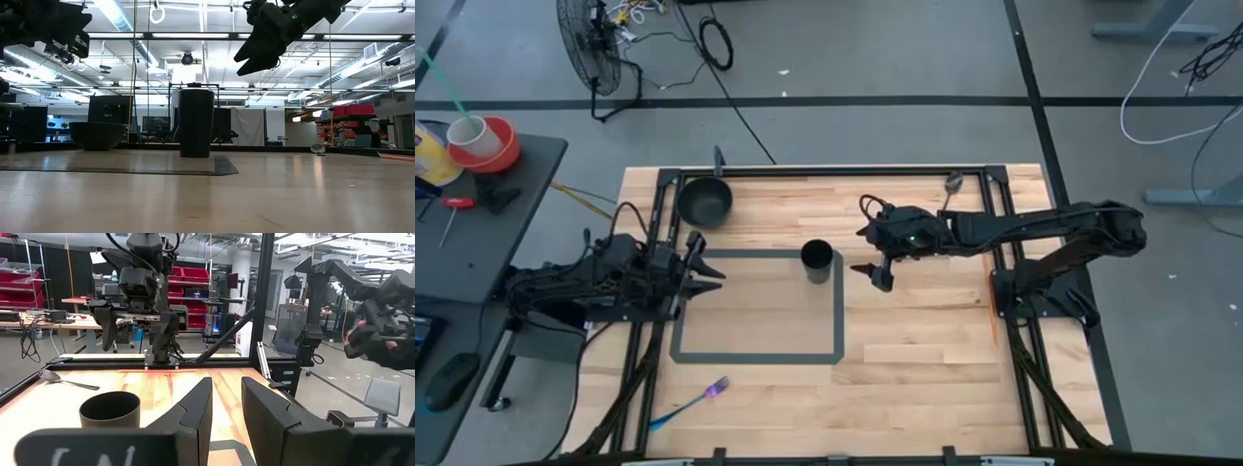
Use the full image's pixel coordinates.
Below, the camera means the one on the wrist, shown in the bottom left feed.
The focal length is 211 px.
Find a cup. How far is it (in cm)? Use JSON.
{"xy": [108, 411], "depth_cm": 31.6}
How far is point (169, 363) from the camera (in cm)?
78.7
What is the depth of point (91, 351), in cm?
239.4
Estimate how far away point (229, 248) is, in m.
4.45
